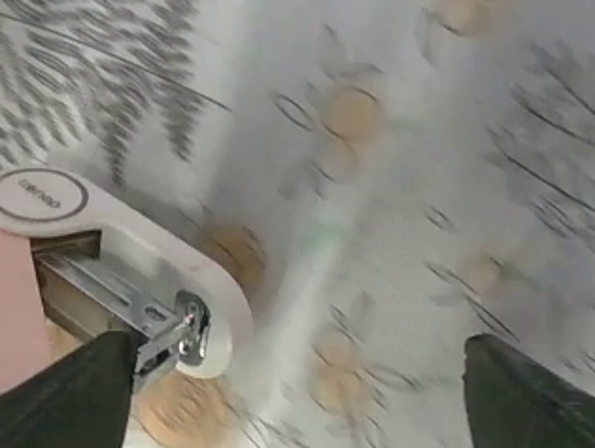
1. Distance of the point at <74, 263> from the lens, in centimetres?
Roughly 16 cm.
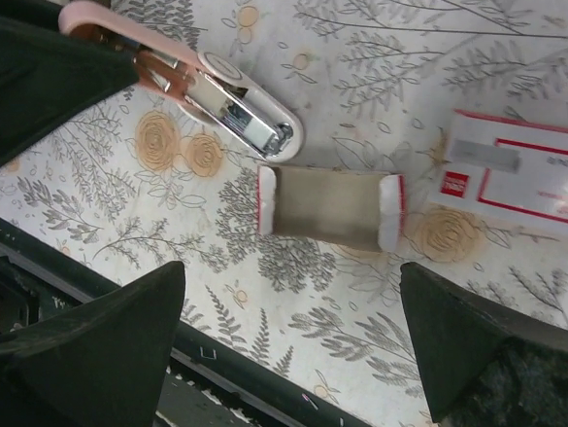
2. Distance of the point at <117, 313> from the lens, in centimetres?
Roughly 9 cm.
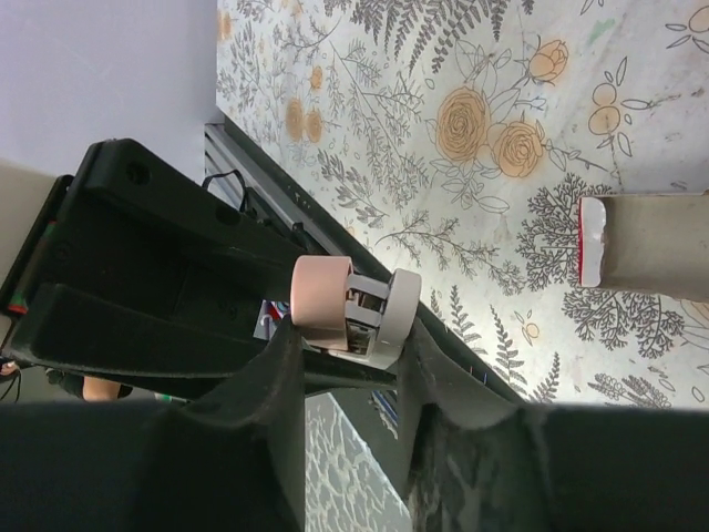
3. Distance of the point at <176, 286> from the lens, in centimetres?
Roughly 17 cm.
